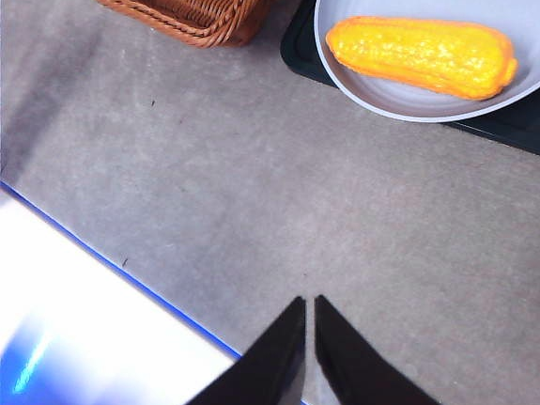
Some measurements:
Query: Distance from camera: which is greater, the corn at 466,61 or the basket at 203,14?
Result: The basket
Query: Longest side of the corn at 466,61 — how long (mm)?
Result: About 134 millimeters
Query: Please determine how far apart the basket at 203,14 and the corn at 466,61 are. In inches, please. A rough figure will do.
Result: About 10 inches
